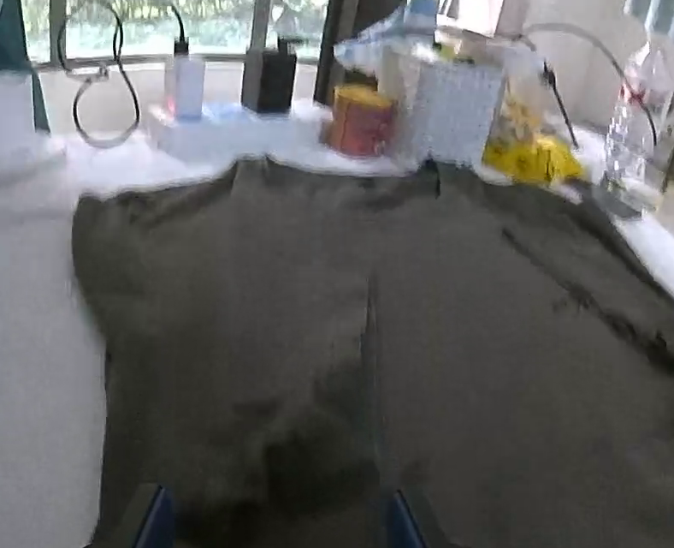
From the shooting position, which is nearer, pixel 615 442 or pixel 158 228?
pixel 615 442

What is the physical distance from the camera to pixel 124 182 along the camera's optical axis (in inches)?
15.01

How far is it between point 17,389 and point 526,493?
0.23m

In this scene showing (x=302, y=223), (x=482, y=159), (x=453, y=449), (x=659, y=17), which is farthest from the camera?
(x=659, y=17)

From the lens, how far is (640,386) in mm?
281

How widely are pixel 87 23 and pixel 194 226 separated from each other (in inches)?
68.85

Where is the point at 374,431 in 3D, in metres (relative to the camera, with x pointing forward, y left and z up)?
(0.211, -0.016, -0.065)

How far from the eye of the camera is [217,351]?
8.98 inches

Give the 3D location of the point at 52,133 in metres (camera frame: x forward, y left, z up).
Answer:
(0.450, 0.271, 0.149)

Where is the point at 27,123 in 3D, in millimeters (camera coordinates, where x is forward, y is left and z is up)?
(397, 267, 146)

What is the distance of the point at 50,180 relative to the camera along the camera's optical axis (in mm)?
366

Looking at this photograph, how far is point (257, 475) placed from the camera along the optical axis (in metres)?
0.18

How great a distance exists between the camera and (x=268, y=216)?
13.84 inches

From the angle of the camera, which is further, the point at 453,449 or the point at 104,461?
the point at 453,449

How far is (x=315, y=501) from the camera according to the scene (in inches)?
6.83

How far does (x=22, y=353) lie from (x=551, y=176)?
0.51 meters

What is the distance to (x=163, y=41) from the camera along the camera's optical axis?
5.849ft

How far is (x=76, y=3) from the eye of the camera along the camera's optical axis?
1.54m

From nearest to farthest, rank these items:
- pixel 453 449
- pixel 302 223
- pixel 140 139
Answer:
pixel 453 449 < pixel 302 223 < pixel 140 139

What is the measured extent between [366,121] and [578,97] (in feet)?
7.34

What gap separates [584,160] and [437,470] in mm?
479

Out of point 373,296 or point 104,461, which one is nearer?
point 104,461

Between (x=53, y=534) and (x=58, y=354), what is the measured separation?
0.10 meters
